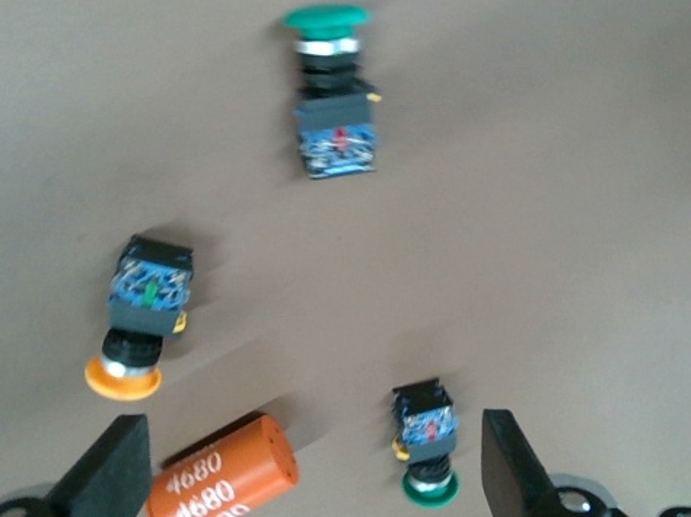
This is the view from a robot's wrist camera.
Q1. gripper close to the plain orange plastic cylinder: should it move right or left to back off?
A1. right

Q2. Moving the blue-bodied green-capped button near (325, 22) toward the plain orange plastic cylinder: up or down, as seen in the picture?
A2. down

